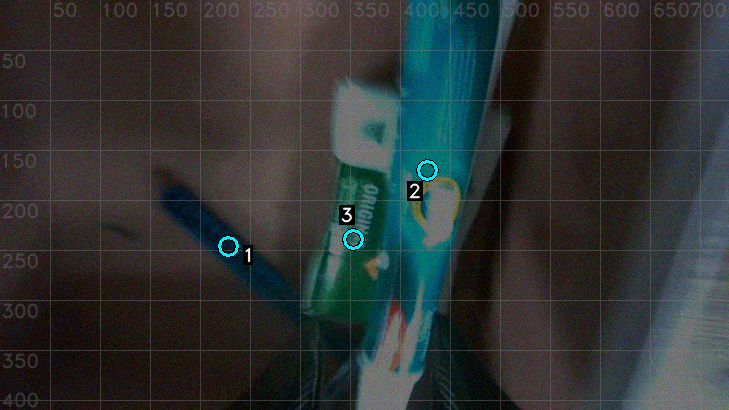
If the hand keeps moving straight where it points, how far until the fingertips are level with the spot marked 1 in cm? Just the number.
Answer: 6.3
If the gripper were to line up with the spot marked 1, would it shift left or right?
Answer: left
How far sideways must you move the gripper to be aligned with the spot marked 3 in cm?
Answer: left 0.3
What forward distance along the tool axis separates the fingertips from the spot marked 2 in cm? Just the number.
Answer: 1.9
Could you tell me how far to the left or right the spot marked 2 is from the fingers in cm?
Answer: right 1.7
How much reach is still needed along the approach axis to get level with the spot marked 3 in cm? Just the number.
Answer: 4.1
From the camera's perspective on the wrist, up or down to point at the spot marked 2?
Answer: up
